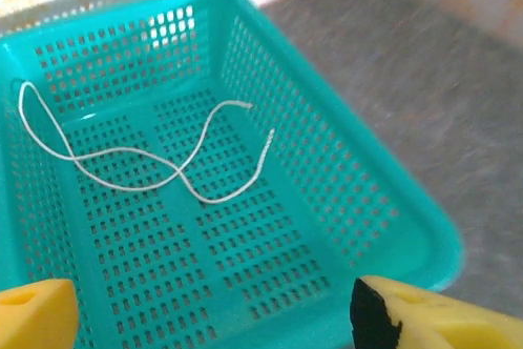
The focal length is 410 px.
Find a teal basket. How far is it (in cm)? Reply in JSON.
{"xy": [427, 230], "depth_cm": 24.9}
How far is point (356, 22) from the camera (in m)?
0.558
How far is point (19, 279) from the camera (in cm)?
23.8
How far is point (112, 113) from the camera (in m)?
0.459
